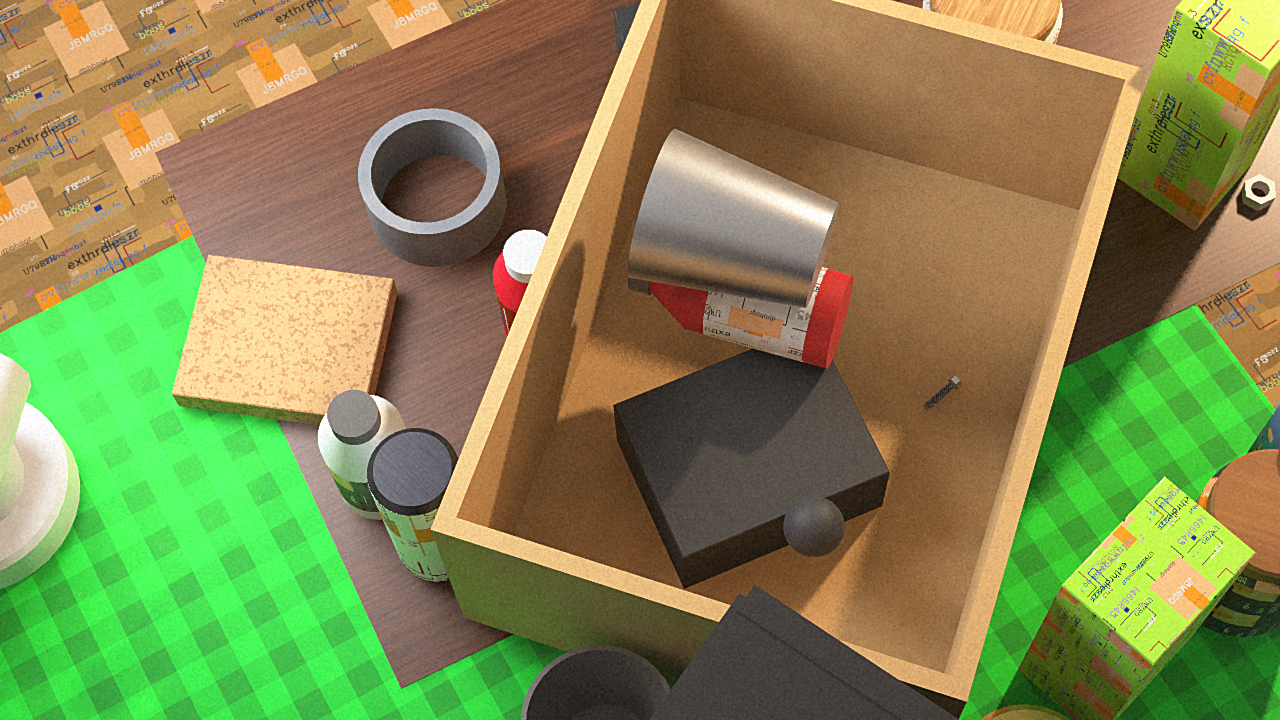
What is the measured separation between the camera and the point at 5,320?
2.105 m

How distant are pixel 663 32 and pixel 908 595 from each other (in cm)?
38.0

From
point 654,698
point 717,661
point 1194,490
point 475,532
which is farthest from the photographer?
point 1194,490

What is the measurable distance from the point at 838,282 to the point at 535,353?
0.607 feet

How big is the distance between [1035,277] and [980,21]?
0.173m

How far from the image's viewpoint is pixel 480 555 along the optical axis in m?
1.147

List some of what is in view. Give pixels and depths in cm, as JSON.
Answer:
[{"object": "cup", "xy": [729, 226], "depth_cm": 117.1}, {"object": "box", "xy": [1205, 105], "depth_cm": 126.2}]

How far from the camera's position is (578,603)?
3.836 ft

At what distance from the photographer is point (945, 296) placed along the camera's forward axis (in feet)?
4.470

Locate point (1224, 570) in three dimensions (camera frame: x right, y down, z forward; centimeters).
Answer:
(31.0, 11.2, 110.9)

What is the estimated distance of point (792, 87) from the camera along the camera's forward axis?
53.75 inches

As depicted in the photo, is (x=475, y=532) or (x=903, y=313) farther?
(x=903, y=313)

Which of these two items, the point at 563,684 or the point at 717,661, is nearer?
the point at 717,661

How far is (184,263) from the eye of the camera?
1393 mm

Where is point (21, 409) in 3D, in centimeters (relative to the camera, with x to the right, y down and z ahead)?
(-37.1, 3.0, 125.2)

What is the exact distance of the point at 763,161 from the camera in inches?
55.34

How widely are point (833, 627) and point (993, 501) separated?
5.13 inches

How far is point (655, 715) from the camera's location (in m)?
0.923
